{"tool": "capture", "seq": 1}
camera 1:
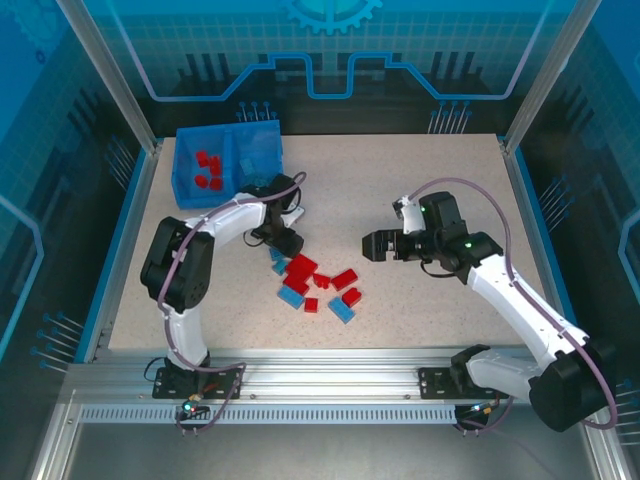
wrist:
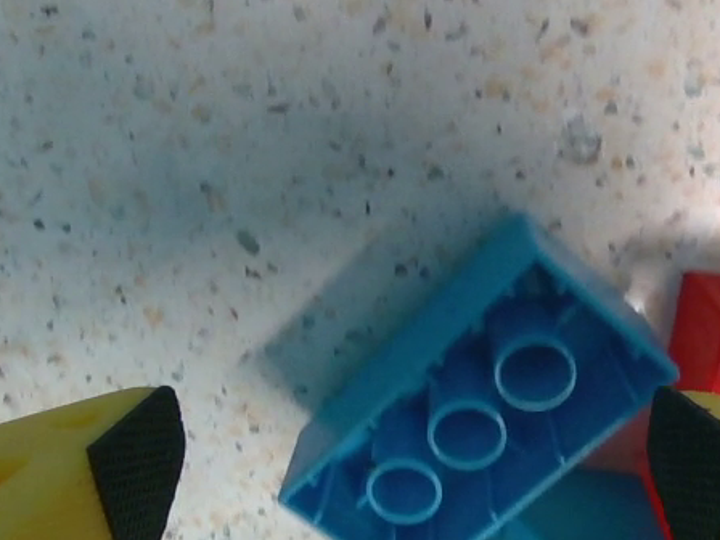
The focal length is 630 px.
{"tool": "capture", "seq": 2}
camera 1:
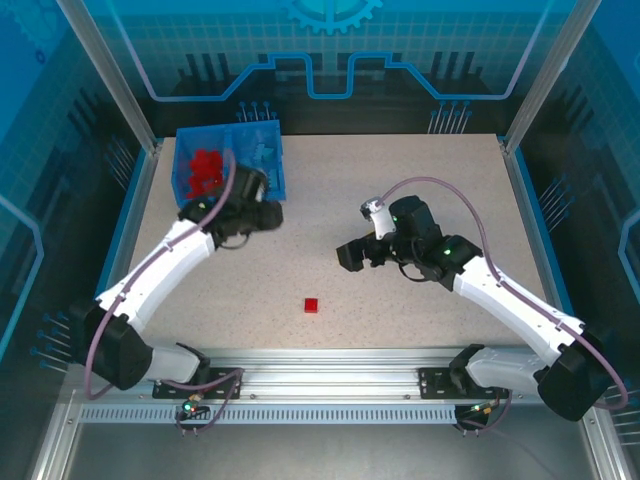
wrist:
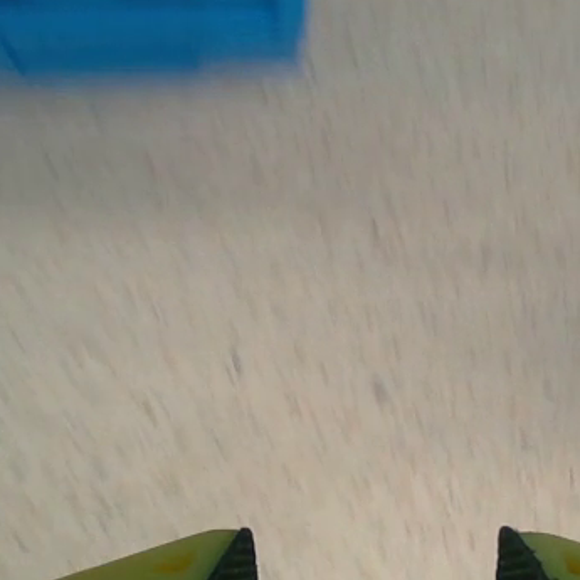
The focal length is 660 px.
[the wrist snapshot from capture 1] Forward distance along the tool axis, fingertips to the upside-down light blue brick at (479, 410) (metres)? 0.010 m.
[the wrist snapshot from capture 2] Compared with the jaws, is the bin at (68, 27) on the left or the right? Left.
